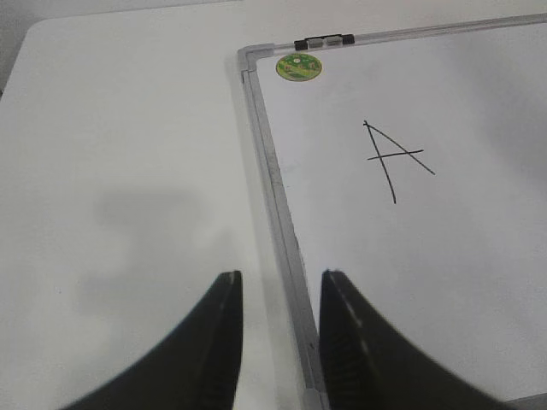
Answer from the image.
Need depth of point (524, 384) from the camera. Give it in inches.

11.8 in

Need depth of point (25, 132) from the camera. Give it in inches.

18.0 in

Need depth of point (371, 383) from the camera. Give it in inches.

2.7 in

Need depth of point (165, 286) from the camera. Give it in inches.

13.7 in

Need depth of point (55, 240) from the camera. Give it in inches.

14.8 in

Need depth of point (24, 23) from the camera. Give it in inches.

22.9 in

